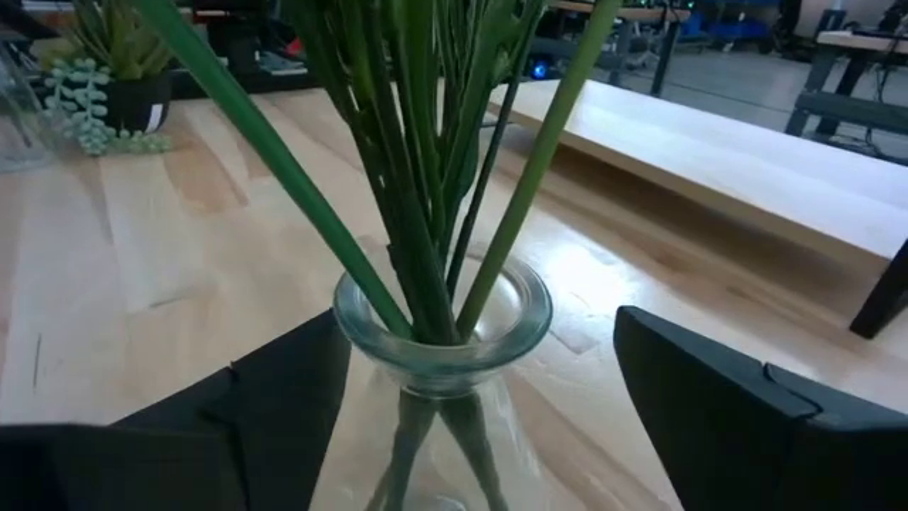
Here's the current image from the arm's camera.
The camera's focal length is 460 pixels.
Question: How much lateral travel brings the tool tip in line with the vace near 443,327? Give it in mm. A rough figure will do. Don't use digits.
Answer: Left: twelve millimetres

